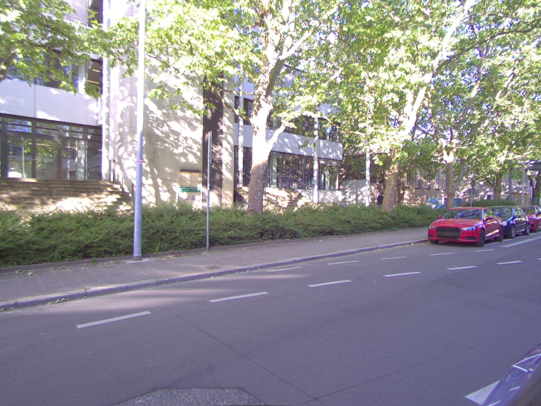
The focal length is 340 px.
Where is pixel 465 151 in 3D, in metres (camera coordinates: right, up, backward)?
(13.69, 3.51, -24.37)

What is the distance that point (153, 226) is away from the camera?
914cm

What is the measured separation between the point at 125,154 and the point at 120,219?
27.2 feet

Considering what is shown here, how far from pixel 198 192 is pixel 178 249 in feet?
31.8

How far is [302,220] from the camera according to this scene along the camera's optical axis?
12884mm

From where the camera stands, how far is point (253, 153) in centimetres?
1128

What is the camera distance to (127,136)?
1615 centimetres

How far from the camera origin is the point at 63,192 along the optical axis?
13636 mm

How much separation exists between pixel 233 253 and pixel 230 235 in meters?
1.14

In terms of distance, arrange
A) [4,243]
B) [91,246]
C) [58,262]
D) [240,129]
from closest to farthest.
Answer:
[4,243], [58,262], [91,246], [240,129]

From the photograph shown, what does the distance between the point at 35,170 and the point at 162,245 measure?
13.3 m

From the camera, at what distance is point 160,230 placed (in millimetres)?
8985

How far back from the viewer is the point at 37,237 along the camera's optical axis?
22.5 ft

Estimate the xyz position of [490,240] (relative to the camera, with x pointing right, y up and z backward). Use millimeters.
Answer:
(8992, -1460, -14222)

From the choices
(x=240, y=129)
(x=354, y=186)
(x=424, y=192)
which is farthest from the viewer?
(x=424, y=192)

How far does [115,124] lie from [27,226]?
1041 centimetres

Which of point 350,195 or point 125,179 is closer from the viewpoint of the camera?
point 125,179

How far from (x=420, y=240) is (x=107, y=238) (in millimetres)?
11509

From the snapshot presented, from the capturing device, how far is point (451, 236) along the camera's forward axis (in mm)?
12598

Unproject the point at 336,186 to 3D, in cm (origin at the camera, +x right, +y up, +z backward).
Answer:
(699, 169, -3625)

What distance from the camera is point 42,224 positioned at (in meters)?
7.48

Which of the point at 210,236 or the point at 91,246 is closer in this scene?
the point at 91,246

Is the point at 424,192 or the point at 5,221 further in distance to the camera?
the point at 424,192
